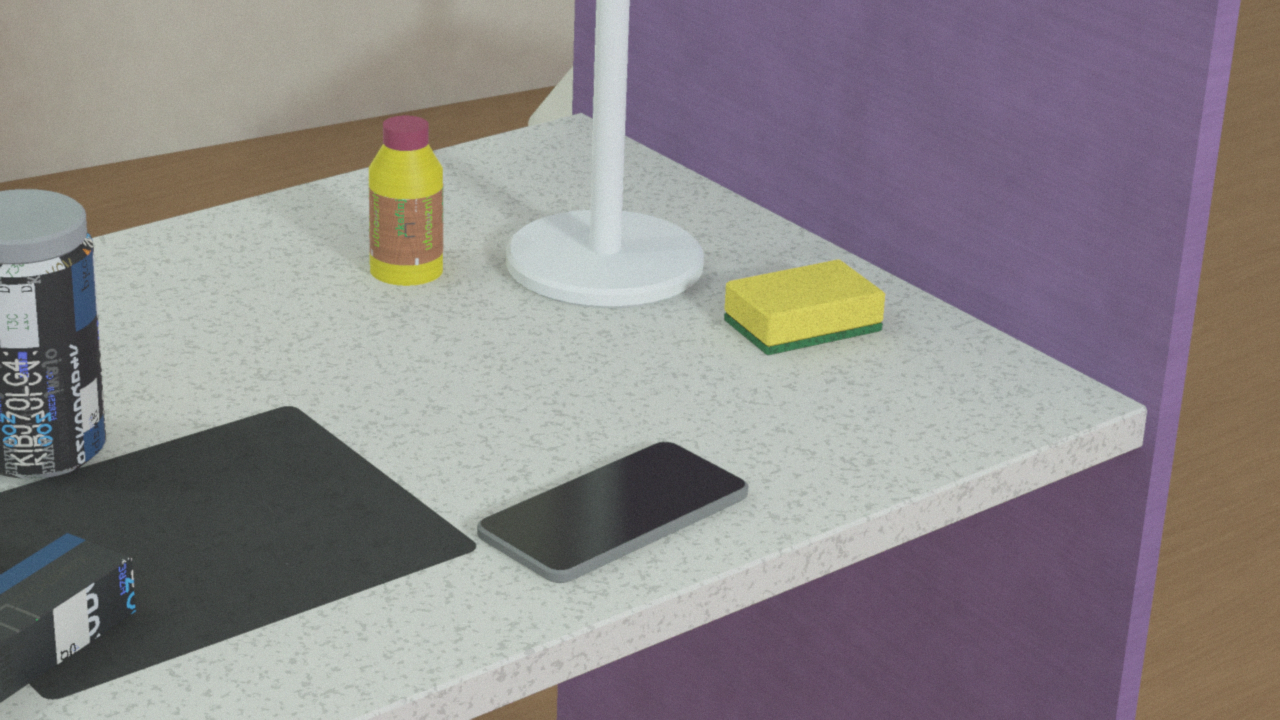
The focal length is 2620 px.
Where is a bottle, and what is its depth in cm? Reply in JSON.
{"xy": [406, 206], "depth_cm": 172.7}
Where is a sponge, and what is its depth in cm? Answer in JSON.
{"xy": [804, 306], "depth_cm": 168.0}
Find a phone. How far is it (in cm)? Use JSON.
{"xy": [611, 511], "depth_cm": 148.2}
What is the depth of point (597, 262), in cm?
176.4
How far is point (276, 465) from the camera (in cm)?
153.0
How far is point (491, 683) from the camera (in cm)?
135.8
